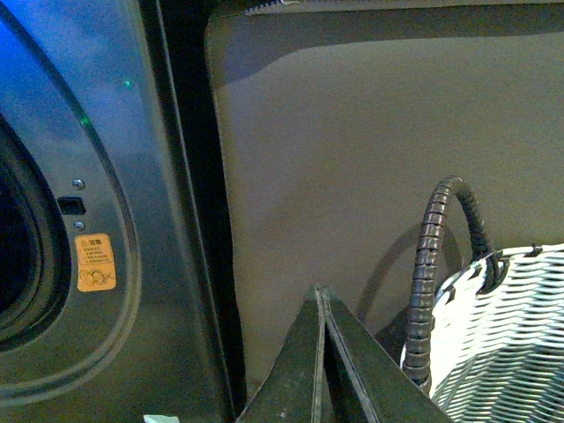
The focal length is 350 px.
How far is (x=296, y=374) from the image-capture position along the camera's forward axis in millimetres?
66

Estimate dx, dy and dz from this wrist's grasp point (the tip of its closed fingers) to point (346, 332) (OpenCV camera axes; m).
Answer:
(0.006, 0.003, -0.023)

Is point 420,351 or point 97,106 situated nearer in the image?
point 420,351

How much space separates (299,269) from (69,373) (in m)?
0.296

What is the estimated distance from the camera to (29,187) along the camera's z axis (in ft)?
0.911

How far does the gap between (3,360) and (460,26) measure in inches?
21.36

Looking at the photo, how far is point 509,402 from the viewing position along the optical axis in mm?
398

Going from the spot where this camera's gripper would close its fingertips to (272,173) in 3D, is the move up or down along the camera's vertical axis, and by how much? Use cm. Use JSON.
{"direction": "up", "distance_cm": 5.6}

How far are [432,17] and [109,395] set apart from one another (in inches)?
19.19

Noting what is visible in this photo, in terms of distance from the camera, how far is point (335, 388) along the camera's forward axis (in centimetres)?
7.9

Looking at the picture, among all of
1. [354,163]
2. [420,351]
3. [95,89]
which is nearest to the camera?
[420,351]

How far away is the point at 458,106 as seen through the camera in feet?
0.798

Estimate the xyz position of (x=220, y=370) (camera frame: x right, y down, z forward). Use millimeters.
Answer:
(-69, 174, 392)

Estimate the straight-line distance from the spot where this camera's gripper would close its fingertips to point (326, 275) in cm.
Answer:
23.4

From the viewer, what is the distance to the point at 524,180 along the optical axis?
10.67 inches

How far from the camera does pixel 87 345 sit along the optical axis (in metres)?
0.371

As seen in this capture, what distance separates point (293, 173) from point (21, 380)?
1.344 feet

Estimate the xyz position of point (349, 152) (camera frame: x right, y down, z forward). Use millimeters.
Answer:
(50, -48, 264)

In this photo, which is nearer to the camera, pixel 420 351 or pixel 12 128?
pixel 420 351

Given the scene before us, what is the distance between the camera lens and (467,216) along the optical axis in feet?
0.812

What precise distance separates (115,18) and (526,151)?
29.3cm

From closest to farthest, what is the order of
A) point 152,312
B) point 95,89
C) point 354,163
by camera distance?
1. point 95,89
2. point 354,163
3. point 152,312

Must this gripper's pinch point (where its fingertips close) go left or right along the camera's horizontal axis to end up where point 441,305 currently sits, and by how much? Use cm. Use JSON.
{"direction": "right", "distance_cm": 9.6}

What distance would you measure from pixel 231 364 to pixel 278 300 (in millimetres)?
117

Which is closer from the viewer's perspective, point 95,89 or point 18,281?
point 95,89

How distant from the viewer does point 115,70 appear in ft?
0.726

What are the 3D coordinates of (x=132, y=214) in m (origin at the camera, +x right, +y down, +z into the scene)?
(-0.121, -0.001, 0.282)
